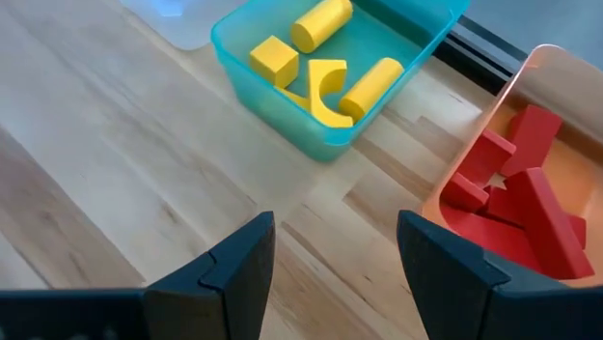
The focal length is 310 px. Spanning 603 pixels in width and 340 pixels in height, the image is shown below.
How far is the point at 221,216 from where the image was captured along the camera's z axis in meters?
0.235

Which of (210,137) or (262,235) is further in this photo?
(210,137)

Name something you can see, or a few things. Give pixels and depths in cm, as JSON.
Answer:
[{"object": "green bin", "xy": [420, 20], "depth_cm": 29.7}, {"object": "orange bin", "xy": [564, 68], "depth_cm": 23.7}]

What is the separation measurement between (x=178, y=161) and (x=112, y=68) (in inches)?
4.52

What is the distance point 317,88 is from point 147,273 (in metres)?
0.176

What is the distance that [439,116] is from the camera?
0.283m

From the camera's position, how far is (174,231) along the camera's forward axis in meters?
0.228

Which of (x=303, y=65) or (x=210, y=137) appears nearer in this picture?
(x=210, y=137)

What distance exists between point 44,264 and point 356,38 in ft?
1.040

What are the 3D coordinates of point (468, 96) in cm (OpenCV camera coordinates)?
(16.0, -7.1, 29.4)

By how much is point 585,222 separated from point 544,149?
0.063 meters

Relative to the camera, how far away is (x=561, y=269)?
199 millimetres

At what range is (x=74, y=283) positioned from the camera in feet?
0.687

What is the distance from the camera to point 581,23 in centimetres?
35.1

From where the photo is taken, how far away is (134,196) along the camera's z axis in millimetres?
236

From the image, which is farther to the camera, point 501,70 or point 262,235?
point 501,70

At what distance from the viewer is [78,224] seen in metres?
0.225

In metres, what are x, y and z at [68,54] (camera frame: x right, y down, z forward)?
(-0.209, -0.104, 0.285)
